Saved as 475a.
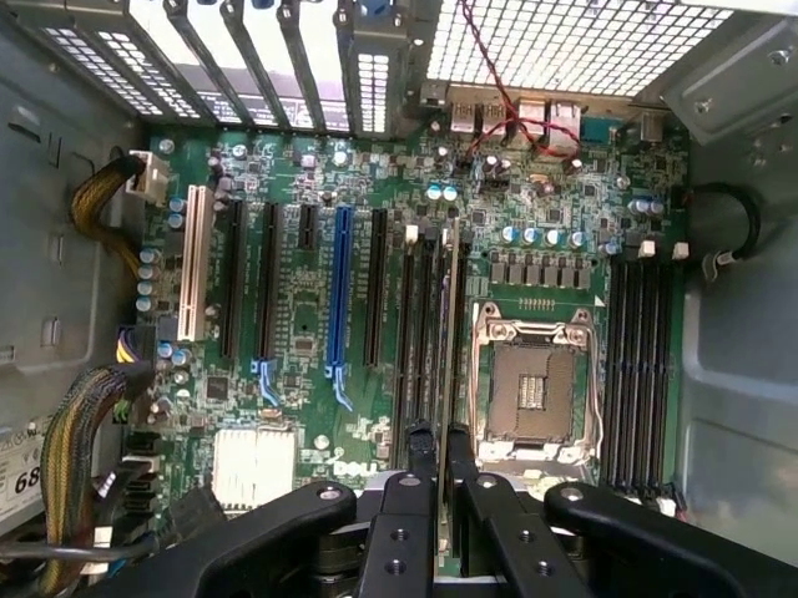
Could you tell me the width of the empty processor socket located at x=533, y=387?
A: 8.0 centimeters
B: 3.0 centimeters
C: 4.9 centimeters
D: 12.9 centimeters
C

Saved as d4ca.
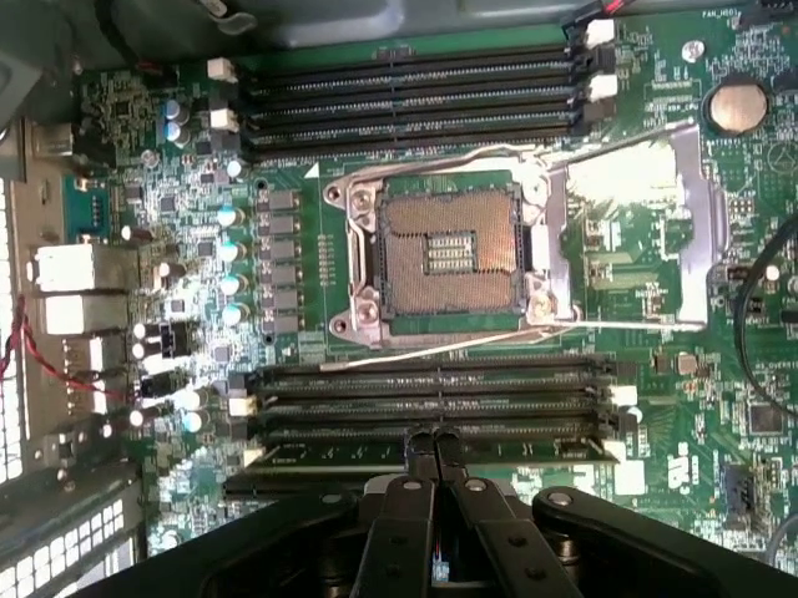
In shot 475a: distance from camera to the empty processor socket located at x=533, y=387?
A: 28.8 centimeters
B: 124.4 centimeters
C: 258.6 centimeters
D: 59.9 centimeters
A

